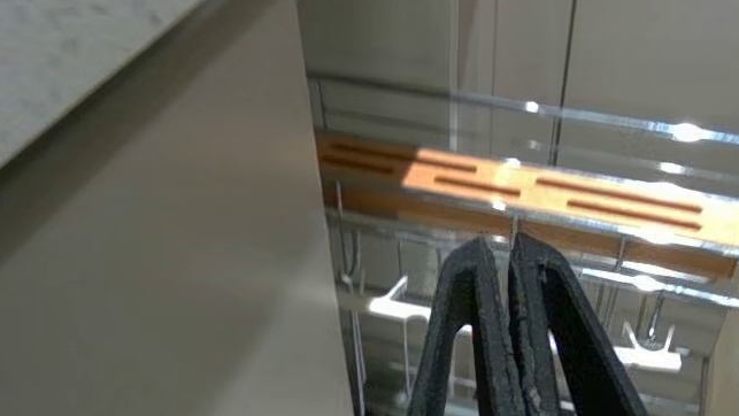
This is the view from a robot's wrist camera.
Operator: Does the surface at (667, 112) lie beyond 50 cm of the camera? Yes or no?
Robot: Yes.
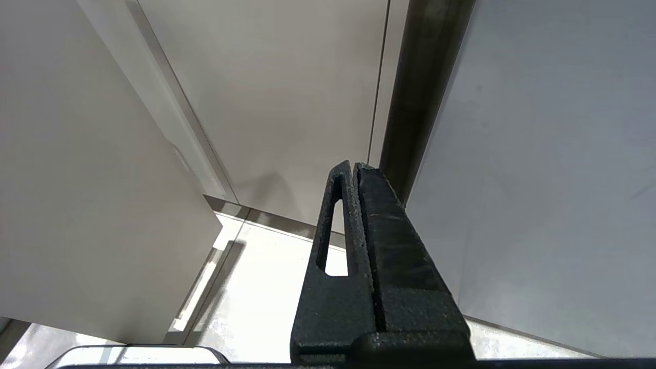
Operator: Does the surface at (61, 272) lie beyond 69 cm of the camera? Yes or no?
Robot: No.
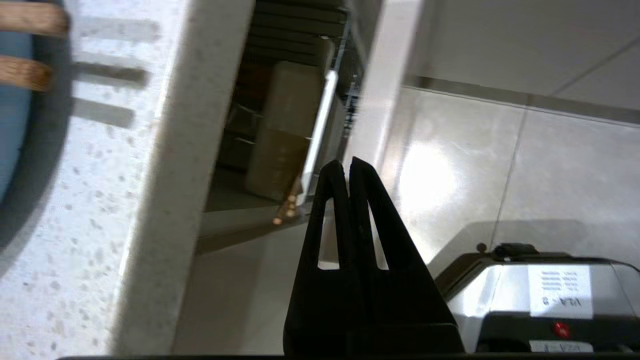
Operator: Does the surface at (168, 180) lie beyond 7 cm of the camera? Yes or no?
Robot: Yes.
